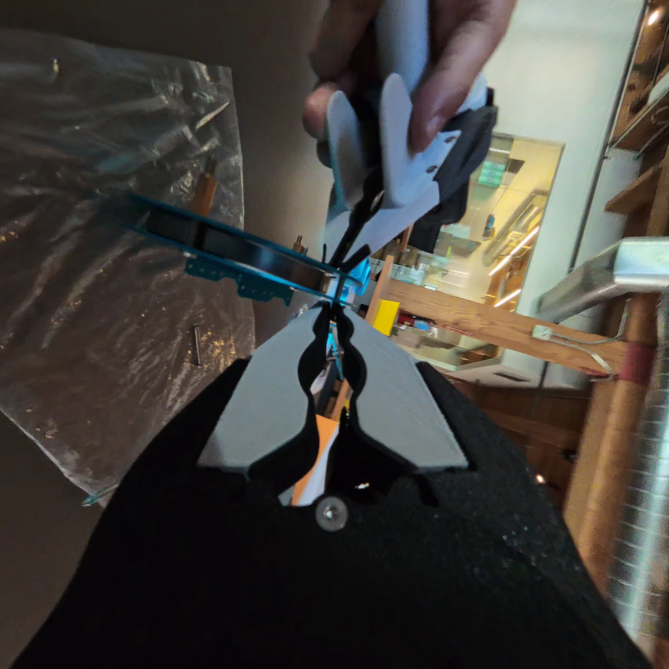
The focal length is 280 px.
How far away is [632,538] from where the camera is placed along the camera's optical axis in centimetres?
189.5

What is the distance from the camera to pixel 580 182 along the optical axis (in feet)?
13.672

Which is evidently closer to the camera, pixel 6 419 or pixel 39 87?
pixel 39 87

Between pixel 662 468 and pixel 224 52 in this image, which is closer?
pixel 224 52

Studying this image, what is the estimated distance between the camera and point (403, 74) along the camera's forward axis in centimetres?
13.8

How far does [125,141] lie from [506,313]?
9.959 feet

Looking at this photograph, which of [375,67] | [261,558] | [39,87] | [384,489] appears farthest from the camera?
[375,67]

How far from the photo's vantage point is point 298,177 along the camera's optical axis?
0.953 ft

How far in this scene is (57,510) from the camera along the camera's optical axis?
15.5 centimetres

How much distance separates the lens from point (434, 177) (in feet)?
0.467

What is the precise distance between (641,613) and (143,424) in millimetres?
3114

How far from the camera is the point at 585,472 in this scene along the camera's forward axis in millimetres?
2427

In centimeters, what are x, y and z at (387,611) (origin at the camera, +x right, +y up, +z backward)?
(0.8, -4.0, -4.1)

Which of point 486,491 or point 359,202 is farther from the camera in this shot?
point 359,202

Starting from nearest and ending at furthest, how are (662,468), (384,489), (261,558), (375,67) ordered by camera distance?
(261,558), (384,489), (375,67), (662,468)

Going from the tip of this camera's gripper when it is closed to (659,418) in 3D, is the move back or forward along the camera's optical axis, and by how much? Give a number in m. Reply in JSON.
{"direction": "forward", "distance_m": 1.840}

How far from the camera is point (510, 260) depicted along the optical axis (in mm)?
4492

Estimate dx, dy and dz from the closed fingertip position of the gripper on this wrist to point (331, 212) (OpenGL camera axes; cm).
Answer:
(-0.1, 5.4, -0.6)

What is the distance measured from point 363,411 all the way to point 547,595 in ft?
0.150

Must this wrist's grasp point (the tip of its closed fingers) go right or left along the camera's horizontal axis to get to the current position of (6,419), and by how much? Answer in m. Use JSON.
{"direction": "left", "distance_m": 0.140}

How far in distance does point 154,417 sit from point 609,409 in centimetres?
338.2

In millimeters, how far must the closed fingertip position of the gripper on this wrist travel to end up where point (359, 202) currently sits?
60

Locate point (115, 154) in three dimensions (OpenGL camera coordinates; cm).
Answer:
(-9.9, 8.2, -12.7)

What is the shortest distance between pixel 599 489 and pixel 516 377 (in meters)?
2.422

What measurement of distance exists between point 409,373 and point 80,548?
23.7cm

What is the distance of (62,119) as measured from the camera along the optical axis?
0.351 feet

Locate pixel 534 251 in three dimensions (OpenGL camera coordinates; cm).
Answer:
(294.8, 122.4, -413.3)
